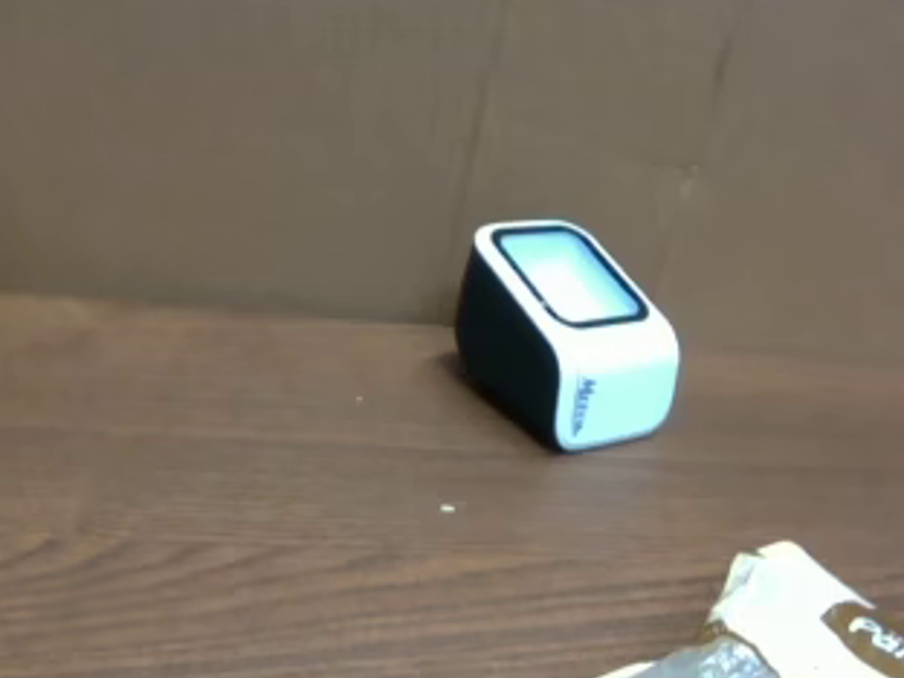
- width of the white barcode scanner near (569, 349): 14.4 centimeters
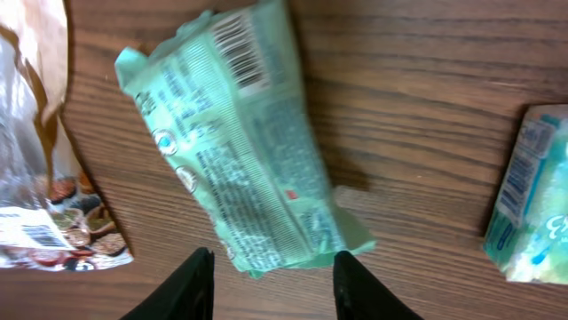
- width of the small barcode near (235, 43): 1.2 centimeters
